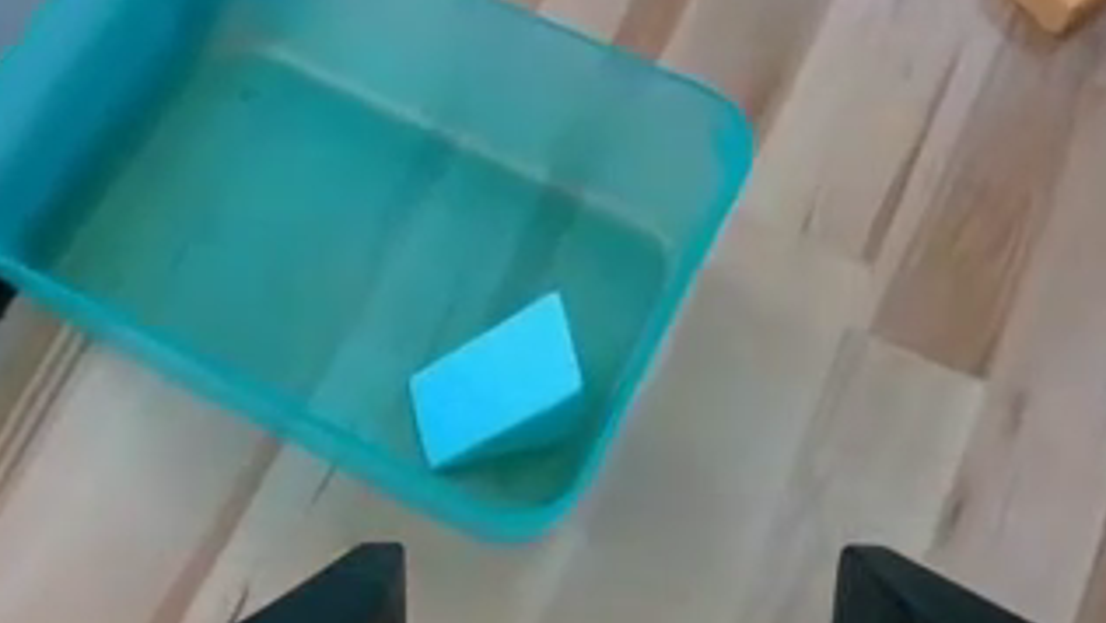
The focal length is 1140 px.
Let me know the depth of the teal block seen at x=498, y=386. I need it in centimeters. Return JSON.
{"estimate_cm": 30.4}
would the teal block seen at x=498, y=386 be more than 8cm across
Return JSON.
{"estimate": false}
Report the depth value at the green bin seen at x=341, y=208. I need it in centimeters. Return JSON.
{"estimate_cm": 34.7}
